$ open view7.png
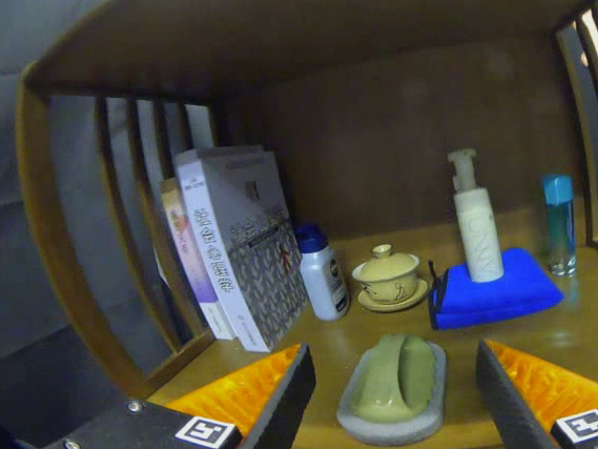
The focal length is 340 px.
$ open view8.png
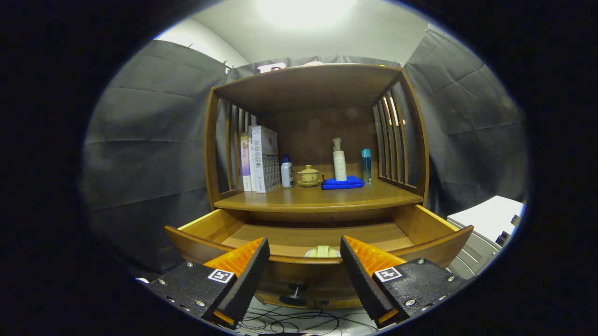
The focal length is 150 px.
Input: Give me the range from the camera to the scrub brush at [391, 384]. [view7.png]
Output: 0.206 m
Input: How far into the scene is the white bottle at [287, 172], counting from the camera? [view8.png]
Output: 0.558 m
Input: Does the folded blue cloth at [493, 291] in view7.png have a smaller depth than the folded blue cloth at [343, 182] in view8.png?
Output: yes
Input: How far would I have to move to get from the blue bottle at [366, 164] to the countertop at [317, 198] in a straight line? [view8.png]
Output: 0.286 m
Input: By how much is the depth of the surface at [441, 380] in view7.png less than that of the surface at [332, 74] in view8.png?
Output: 0.098 m
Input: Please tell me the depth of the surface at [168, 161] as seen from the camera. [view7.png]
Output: 0.421 m
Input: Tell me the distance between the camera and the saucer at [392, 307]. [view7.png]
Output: 0.392 m
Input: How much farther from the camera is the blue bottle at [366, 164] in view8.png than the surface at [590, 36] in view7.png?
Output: 0.333 m
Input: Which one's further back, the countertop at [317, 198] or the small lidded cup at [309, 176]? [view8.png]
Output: the small lidded cup
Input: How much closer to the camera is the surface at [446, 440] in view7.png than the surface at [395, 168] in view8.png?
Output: 0.274 m
